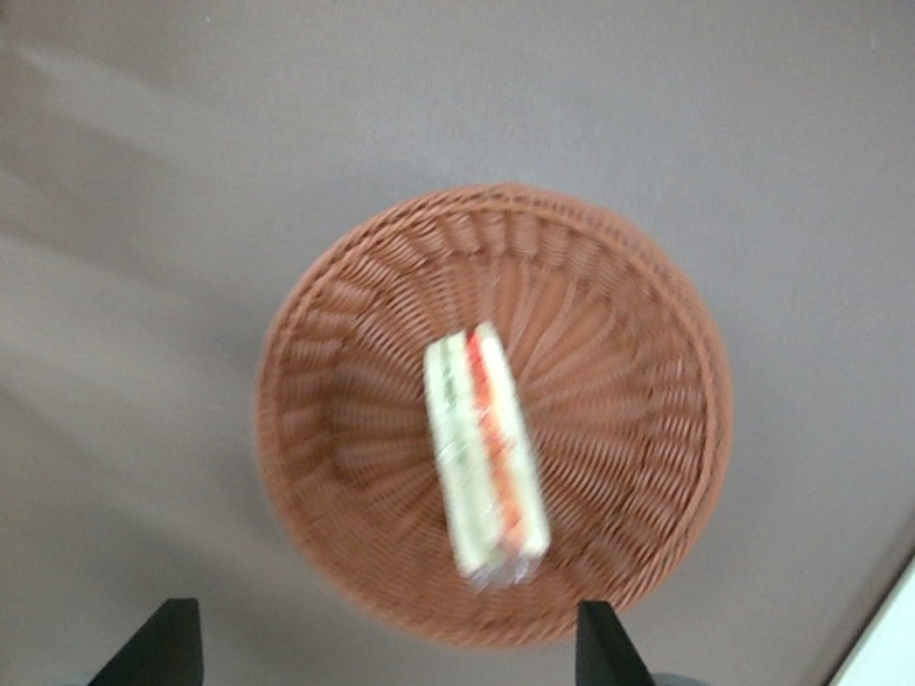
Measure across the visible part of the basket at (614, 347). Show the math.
Real size: about 29.0 cm
Edges: (278, 511), (710, 317)
Size in pixels = sqrt((710 - 278)^2 + (511 - 317)^2) = 474 px
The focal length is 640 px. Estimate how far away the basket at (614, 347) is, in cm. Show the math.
Depth = focal length * real size / size in pixels = 640 * 29.0 / 474 = 39.2 cm
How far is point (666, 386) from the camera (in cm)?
40.8
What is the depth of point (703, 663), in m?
0.478
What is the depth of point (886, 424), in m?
0.436
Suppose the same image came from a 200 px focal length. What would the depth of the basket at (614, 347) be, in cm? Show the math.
Depth = focal length * real size / size in pixels = 200 * 29.0 / 474 = 12.2 cm
